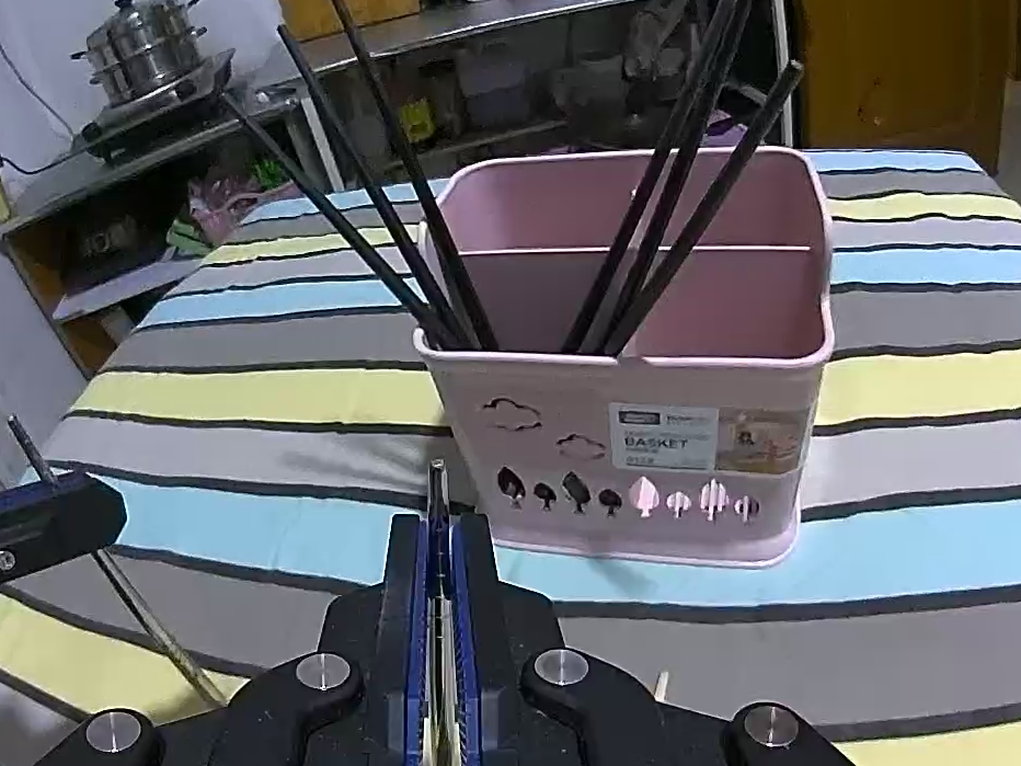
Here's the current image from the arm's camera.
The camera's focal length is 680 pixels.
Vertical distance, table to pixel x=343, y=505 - 0.0 centimetres.
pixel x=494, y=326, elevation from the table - 8.5 centimetres.
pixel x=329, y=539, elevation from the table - 0.0 centimetres.
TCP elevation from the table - 14.1 centimetres.
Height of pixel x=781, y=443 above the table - 6.8 centimetres.
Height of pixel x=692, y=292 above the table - 10.0 centimetres.
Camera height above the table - 24.8 centimetres.
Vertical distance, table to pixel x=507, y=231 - 10.4 centimetres.
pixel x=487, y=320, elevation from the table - 9.0 centimetres.
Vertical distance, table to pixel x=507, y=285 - 10.3 centimetres.
